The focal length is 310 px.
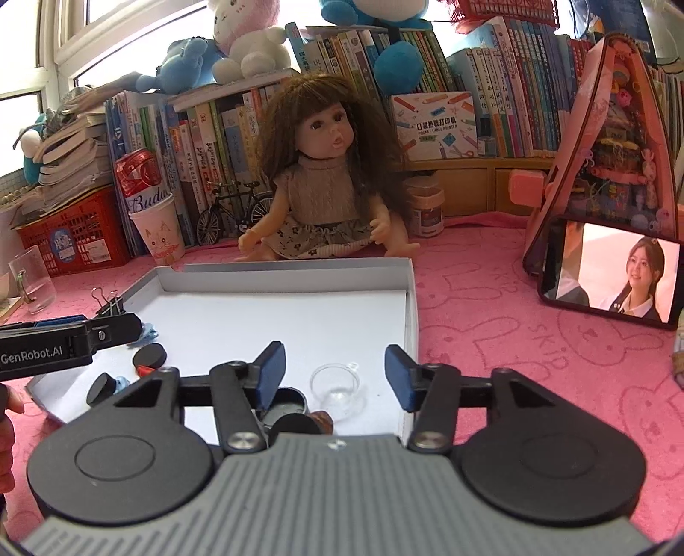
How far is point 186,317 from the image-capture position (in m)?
0.30

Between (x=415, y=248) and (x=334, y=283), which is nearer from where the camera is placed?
(x=334, y=283)

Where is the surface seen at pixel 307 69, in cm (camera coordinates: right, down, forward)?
(-4.6, -30.6, 40.9)

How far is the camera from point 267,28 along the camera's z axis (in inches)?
16.62

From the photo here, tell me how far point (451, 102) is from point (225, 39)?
16.10 inches

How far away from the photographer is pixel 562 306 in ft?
0.76

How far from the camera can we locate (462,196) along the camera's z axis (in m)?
0.42

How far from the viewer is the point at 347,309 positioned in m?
0.28

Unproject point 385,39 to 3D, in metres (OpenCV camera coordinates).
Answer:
(0.072, -0.354, 0.387)

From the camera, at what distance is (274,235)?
0.39 m

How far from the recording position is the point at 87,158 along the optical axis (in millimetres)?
402

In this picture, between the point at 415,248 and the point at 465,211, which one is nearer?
the point at 415,248

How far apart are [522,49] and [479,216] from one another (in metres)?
0.29

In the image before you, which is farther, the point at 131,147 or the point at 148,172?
the point at 131,147

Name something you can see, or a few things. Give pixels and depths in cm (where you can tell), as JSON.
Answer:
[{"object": "shallow white tray", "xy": [281, 274], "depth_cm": 31.0}, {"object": "round tin", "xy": [285, 406]}, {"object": "black binder clip", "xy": [108, 303], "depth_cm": 27.3}, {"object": "doll", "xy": [325, 178], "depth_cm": 36.3}, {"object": "small clear cup", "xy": [340, 387]}, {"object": "brown stopper", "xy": [321, 420], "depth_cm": 15.7}]

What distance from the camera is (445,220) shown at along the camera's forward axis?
42.3 cm

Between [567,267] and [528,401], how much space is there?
222 millimetres

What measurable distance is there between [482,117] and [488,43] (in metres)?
0.13
